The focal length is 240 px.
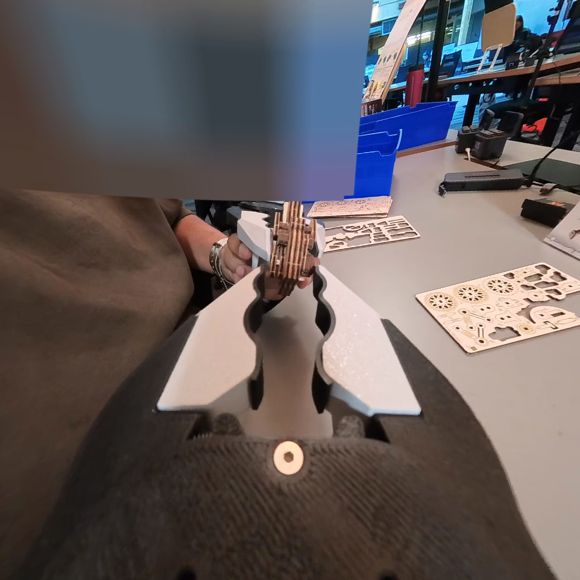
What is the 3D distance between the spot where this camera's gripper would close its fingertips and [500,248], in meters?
0.36

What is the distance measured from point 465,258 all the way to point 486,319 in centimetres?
12.1

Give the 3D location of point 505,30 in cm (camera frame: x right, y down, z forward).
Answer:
(164.0, -197.5, 184.9)

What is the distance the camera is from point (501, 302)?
27.1 cm

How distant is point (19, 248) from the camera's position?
147mm

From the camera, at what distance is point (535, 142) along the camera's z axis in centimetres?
193.7

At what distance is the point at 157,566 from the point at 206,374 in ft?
0.13

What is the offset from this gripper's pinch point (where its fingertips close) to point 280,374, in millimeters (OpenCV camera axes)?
(-10, 103, 102)

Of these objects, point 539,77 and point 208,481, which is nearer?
point 208,481

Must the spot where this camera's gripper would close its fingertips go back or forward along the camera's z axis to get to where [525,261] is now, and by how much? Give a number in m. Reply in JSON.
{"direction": "forward", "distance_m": 0.162}

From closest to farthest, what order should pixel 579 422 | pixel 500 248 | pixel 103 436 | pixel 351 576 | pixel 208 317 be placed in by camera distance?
pixel 351 576 → pixel 103 436 → pixel 208 317 → pixel 579 422 → pixel 500 248

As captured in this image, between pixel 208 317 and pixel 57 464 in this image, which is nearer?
pixel 208 317

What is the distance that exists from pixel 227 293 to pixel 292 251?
0.05 meters

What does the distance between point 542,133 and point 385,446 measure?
299.9cm

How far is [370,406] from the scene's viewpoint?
2.50 inches

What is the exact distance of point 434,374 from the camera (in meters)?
0.07

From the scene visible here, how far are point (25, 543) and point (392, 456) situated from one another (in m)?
0.17

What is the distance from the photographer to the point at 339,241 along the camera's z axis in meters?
0.44

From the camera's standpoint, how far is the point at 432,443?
0.06m

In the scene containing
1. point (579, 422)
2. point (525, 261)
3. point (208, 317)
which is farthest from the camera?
point (525, 261)

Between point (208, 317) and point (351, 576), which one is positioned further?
point (208, 317)

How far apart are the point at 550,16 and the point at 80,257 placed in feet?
8.53

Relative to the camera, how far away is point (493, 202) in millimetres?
449

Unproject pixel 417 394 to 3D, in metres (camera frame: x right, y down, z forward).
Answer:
(0.035, 0.029, 0.066)

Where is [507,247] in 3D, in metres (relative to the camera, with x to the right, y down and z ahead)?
(0.306, -0.060, 0.342)

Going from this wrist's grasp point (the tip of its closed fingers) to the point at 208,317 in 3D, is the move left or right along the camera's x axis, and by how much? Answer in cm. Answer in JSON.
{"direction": "left", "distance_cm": 3.1}

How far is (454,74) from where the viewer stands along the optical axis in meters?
4.03
